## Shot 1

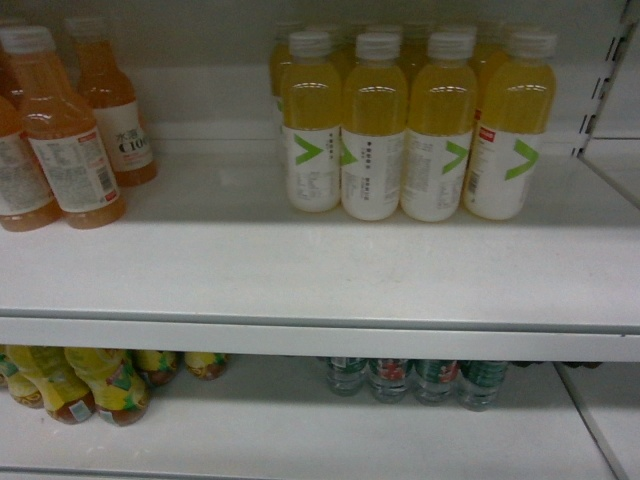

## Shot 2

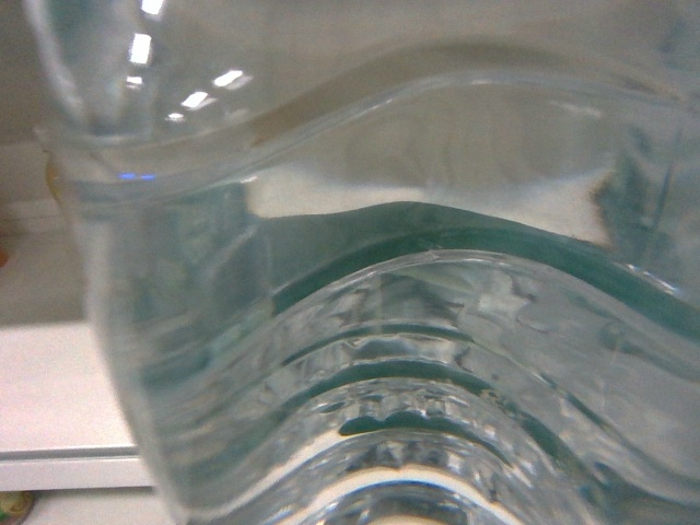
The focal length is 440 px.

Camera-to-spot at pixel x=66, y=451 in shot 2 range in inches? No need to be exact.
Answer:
13
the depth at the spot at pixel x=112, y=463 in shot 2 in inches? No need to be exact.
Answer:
13
